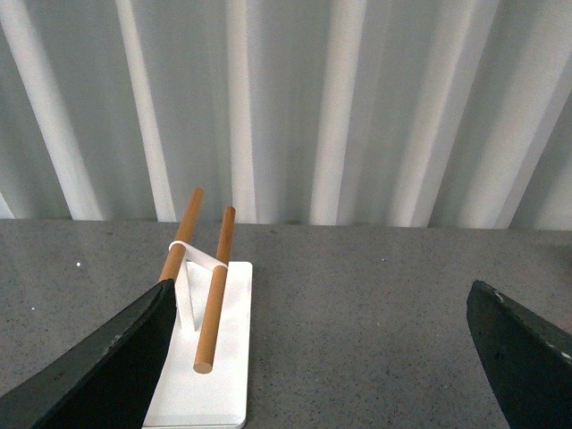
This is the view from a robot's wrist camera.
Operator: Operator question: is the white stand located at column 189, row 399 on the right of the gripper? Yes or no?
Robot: no
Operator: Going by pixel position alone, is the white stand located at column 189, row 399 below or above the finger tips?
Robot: below
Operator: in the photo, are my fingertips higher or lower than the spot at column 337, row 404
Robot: higher
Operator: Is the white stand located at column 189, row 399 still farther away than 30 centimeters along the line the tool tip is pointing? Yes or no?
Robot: no
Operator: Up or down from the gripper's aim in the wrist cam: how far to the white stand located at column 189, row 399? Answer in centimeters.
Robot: 27.4 down
